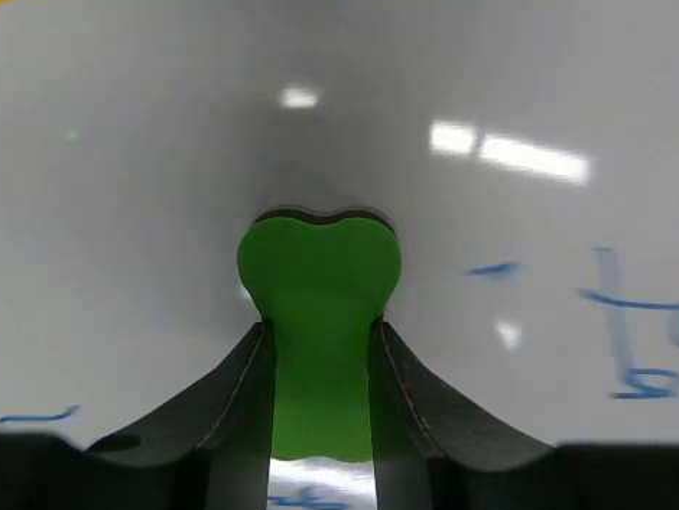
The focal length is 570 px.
Q: How far apart are the spot at pixel (493, 243) and the green eraser at (321, 272) in real space, point to point? (in meters)
A: 0.052 meters
Q: How far do you reckon the spot at pixel (256, 137) is from the spot at pixel (192, 7)? (in meters)
A: 0.035 meters
Q: I'm trying to figure out if the spot at pixel (616, 380) or the spot at pixel (321, 260) is closer to the camera. Which?
A: the spot at pixel (321, 260)
Q: How far is the spot at pixel (616, 380) to the spot at pixel (578, 123)? (in meters)
A: 0.081 meters
Q: So how far away from us is the green eraser at (321, 272) in this picture? (in meters)
A: 0.142 meters
